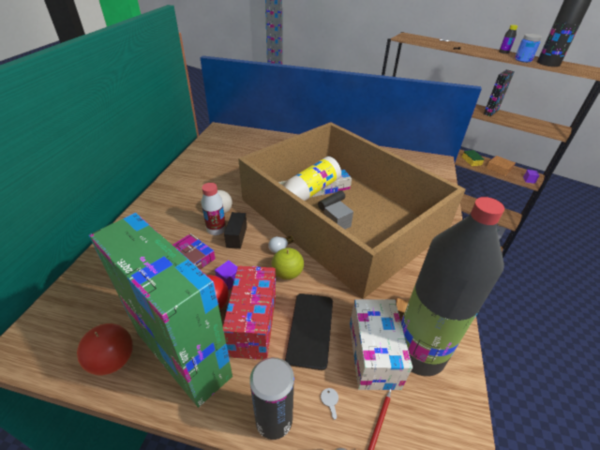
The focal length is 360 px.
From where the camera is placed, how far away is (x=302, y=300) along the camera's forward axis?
66.3 centimetres

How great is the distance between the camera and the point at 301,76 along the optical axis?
104.5cm

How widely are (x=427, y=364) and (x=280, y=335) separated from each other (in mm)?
239

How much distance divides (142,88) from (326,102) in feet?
1.694

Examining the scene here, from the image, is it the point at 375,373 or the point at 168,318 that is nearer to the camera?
the point at 168,318

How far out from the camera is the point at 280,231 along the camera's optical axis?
813 mm

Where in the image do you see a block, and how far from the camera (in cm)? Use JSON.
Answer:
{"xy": [227, 273], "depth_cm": 67.3}

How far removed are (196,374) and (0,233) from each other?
0.479 m

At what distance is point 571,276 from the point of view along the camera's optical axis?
198.3 centimetres

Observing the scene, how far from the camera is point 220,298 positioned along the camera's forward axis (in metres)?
0.616

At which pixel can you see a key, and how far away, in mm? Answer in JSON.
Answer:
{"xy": [330, 400], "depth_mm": 533}

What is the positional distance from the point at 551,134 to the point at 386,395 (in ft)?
5.077

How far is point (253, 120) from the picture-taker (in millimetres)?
1176

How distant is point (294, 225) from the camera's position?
0.754m

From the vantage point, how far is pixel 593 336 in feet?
5.579

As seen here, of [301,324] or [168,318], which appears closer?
[168,318]

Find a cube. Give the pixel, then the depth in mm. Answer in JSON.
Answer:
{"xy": [339, 215], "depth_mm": 788}

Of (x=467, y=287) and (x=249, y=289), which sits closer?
(x=467, y=287)

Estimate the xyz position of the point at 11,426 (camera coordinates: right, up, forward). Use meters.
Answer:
(-0.602, -0.420, 0.748)

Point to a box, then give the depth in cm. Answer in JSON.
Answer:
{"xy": [379, 345], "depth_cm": 52.8}

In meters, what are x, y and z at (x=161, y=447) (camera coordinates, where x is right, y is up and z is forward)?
(-0.503, -0.810, 1.302)
